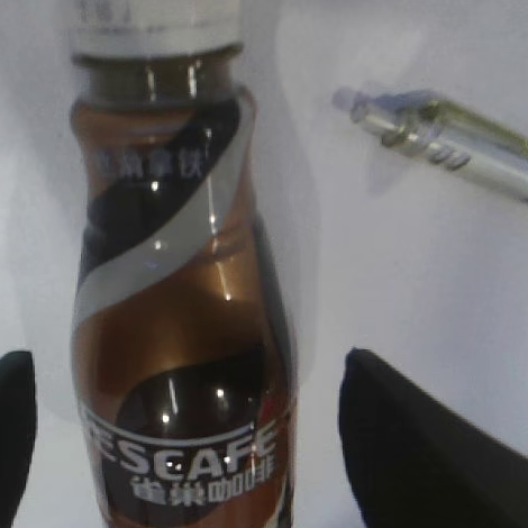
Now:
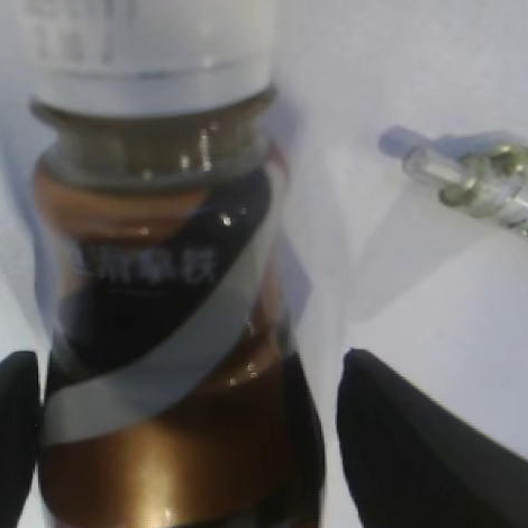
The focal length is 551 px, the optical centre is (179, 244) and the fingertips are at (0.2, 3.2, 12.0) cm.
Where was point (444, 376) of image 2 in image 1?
[402, 303]
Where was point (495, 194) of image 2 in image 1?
[422, 136]
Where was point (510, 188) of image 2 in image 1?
[433, 130]
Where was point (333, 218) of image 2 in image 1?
[299, 162]
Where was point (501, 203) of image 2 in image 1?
[427, 143]
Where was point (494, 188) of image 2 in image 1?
[421, 131]
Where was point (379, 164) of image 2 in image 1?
[333, 117]
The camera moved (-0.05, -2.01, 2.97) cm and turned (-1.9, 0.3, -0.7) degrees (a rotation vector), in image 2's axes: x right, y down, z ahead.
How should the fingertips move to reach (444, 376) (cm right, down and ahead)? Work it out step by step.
In image 1: (402, 303)
Lens distortion: small
Corrected for the turn = (402, 303) rotated by (1.9, -0.3, 0.7) degrees = (397, 287)
Disparity in y = 287 − 376 = -89 px
Pixels from centre = 287 − 244 = 43 px
Depth = (focal length × move down − pixels from centre × move ahead) / disparity = (551 × (-2.01) − 43 × 2.97) / (-89) = (-1107.51 − 127.71) / (-89) = -1235.22 / (-89) = 13.9 cm
Right of the camera = (x − centre x) × depth / focal length = (444 − 179) × 13.9 / 551 = 6.7 cm
Down from the camera = (y − centre y) × depth / focal length = (376 − 244) × 13.9 / 551 = 3.3 cm
From the fingertips = (right, down, depth) − fingertips = (6.7, 3.3, 13.9) − (0.2, 3.2, 12.0) = (6.5, 0.1, 1.9) cm
Between the fingers? no
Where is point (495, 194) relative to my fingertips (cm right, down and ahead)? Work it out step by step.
In image 1: (422, 136)
Lens distortion: small
Corrected for the turn = (422, 136) rotated by (1.9, -0.3, 0.7) degrees = (422, 120)
Disparity in y = 120 − 194 = -74 px
Pixels from centre = 120 − 244 = -124 px
Depth = (focal length × move down − pixels from centre × move ahead) / disparity = (551 × (-2.01) − (-124) × 2.97) / (-74) = (-1107.51 − (-368.28)) / (-74) = -739.23 / (-74) = 10.0 cm
Right of the camera = (x − centre x) × depth / focal length = (495 − 179) × 10.0 / 551 = 5.7 cm
Down from the camera = (y − centre y) × depth / focal length = (194 − 244) × 10.0 / 551 = -0.9 cm
From the fingertips = (right, down, depth) − fingertips = (5.7, -0.9, 10.0) − (0.2, 3.2, 12.0) = (5.5, -4.1, -2.0) cm
Between the fingers? no
